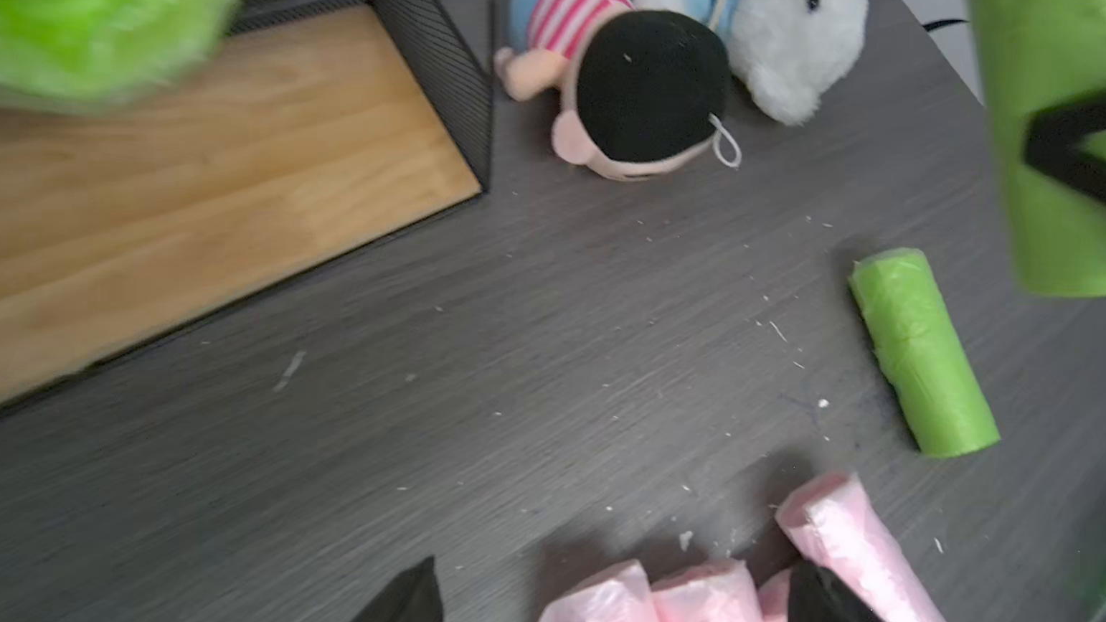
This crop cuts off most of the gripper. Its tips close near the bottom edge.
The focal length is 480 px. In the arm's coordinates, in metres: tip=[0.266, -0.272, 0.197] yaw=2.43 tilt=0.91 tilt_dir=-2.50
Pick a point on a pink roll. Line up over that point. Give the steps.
Pink roll: pixel (704, 600)
Spot straight below the gripper: (517, 566)
Offset right in the picture ≈ 0.087 m
Offset up in the picture ≈ -0.014 m
Picture right, in the arm's axes = (cos(yaw), sin(yaw)) = (cos(2.43), sin(2.43)) = (-0.757, 0.653)
Picture up, in the arm's axes = (-sin(yaw), cos(yaw)) = (-0.653, -0.757)
Move = offset right × picture right + offset up × picture up = 0.087 × (-0.757, 0.653) + (-0.014) × (-0.653, -0.757) = (-0.057, 0.067) m
New position = tip + move = (0.266, -0.272) + (-0.057, 0.067) = (0.209, -0.205) m
Length of the move = √((-0.057)² + 0.067²) = 0.088 m
Lined up to begin with (within 0.02 m)? 0.088 ≥ 0.02, so no
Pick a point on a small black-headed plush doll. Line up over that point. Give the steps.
Small black-headed plush doll: pixel (637, 67)
Spot straight below the gripper: (517, 566)
Offset right in the picture ≈ 0.041 m
Offset up in the picture ≈ 0.244 m
Picture right, in the arm's axes = (cos(yaw), sin(yaw)) = (cos(2.43), sin(2.43)) = (-0.757, 0.653)
Picture up, in the arm's axes = (-sin(yaw), cos(yaw)) = (-0.653, -0.757)
Move = offset right × picture right + offset up × picture up = 0.041 × (-0.757, 0.653) + 0.244 × (-0.653, -0.757) = (-0.190, -0.158) m
New position = tip + move = (0.266, -0.272) + (-0.190, -0.158) = (0.076, -0.430) m
Length of the move = √((-0.190)² + (-0.158)²) = 0.247 m
Lined up to begin with (within 0.02 m)? 0.247 ≥ 0.02, so no
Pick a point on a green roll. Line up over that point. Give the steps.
Green roll: pixel (919, 351)
Spot straight below the gripper: (517, 566)
Offset right in the picture ≈ 0.259 m
Offset up in the picture ≈ 0.123 m
Picture right, in the arm's axes = (cos(yaw), sin(yaw)) = (cos(2.43), sin(2.43)) = (-0.757, 0.653)
Picture up, in the arm's axes = (-sin(yaw), cos(yaw)) = (-0.653, -0.757)
Move = offset right × picture right + offset up × picture up = 0.259 × (-0.757, 0.653) + 0.123 × (-0.653, -0.757) = (-0.276, 0.076) m
New position = tip + move = (0.266, -0.272) + (-0.276, 0.076) = (-0.010, -0.196) m
Length of the move = √((-0.276)² + 0.076²) = 0.286 m
Lined up to begin with (within 0.02 m)? 0.286 ≥ 0.02, so no
